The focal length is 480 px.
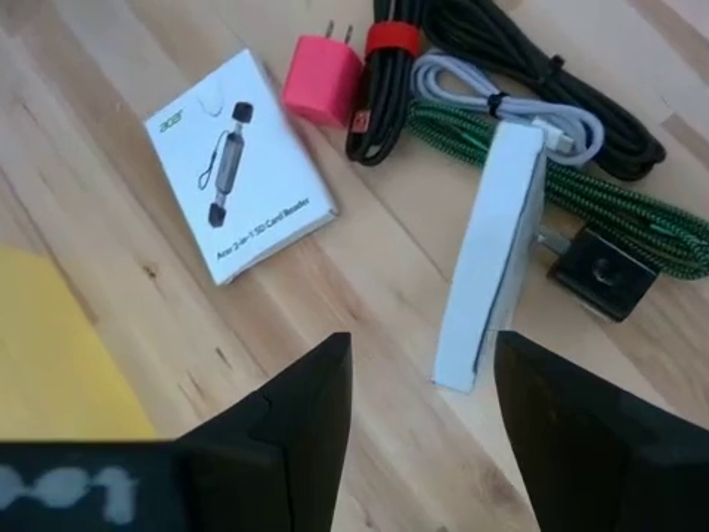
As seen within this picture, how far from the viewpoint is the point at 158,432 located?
1.042ft

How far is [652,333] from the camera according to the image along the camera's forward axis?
23.0 cm

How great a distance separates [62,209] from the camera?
1.160 ft

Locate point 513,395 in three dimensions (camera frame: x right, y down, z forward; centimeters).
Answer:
(3.1, 2.6, 9.2)

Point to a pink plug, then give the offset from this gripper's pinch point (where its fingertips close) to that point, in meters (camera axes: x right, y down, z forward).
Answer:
(318, 80), offset (-0.036, -0.120, 0.152)

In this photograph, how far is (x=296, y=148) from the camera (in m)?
0.282

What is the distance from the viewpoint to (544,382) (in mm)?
78

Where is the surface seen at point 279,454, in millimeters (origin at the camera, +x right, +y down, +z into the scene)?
(-9, 22, 57)

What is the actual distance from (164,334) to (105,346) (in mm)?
48

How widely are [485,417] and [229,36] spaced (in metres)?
0.284

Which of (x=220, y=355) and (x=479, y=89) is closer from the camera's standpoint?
(x=479, y=89)

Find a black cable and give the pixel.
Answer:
(559, 74)

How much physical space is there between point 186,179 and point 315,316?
0.117 metres

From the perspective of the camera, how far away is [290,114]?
299 millimetres

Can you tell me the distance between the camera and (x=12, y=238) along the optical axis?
0.368 metres

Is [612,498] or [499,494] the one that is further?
[499,494]

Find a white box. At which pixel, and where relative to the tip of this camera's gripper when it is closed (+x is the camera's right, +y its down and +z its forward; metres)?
(492, 251), offset (0.026, -0.025, 0.039)

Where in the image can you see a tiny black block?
(601,277)

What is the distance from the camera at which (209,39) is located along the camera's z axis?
322 millimetres

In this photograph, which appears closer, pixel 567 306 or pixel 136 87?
pixel 567 306

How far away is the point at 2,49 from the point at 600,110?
426 millimetres

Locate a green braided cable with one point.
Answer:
(625, 222)
